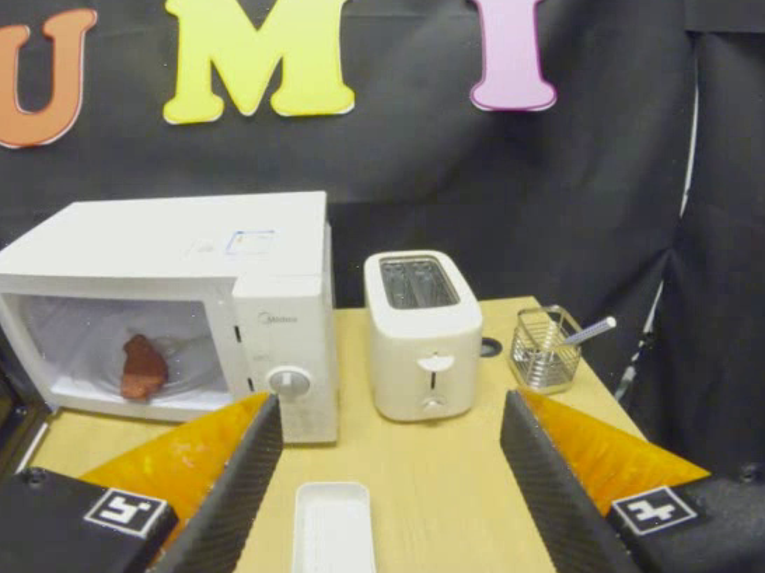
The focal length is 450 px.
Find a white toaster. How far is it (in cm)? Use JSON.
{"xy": [416, 290], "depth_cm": 53.5}
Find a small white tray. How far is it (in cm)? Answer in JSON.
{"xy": [335, 547], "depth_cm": 30.8}
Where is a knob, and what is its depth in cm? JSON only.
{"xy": [292, 381], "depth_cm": 40.0}
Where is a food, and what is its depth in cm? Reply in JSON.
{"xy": [142, 371], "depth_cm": 49.9}
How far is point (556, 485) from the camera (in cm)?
8.3
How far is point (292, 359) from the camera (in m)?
0.394
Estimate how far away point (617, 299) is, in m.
0.935
